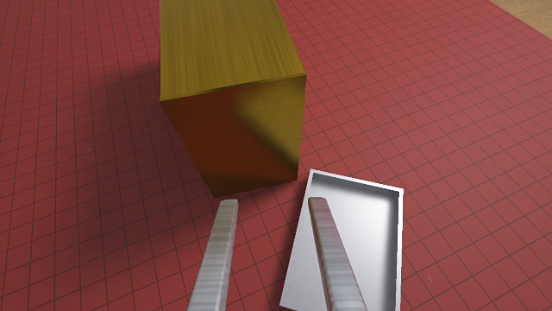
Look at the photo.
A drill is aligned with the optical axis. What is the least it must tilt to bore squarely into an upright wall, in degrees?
58 deg
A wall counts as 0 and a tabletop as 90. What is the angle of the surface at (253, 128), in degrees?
0 deg
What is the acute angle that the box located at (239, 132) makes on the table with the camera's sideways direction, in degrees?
77 deg
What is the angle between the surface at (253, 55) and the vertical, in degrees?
90 deg
